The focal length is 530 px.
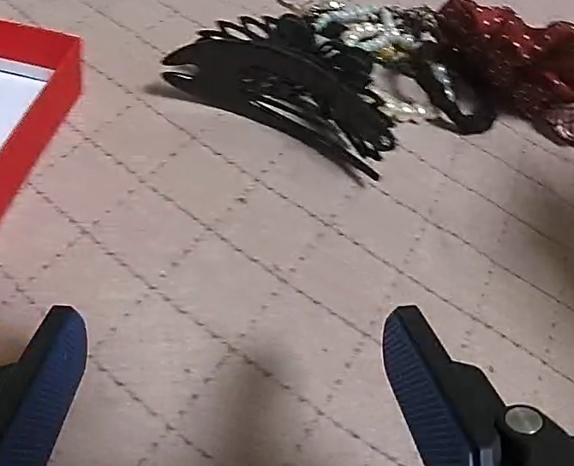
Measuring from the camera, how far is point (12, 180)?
0.180m

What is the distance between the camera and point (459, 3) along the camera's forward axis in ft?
0.842

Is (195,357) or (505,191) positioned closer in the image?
(195,357)

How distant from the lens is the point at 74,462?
5.40 inches

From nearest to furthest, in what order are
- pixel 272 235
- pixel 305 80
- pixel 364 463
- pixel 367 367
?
pixel 364 463 → pixel 367 367 → pixel 272 235 → pixel 305 80

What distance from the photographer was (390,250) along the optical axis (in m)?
0.209

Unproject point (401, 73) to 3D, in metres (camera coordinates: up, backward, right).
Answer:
(0.090, -0.287, 0.067)

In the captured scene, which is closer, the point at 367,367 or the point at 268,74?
the point at 367,367

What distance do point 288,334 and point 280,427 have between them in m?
0.034

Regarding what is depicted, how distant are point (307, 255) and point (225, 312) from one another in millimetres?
40

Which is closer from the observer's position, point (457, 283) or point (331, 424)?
point (331, 424)

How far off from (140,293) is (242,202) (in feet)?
0.188

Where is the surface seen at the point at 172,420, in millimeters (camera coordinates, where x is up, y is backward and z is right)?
(-58, -153, -34)

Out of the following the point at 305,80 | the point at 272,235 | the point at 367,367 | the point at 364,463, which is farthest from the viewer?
the point at 305,80

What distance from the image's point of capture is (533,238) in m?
0.228

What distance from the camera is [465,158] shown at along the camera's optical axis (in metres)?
0.253

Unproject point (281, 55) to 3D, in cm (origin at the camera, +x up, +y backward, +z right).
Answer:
(7.9, -22.5, -0.2)

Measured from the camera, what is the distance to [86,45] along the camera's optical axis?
249 millimetres

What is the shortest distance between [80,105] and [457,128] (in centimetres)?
19.1

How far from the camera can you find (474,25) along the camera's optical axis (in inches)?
9.91

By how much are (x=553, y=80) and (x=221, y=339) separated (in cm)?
21.4

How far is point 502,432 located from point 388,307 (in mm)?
116

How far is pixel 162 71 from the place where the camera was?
0.811ft
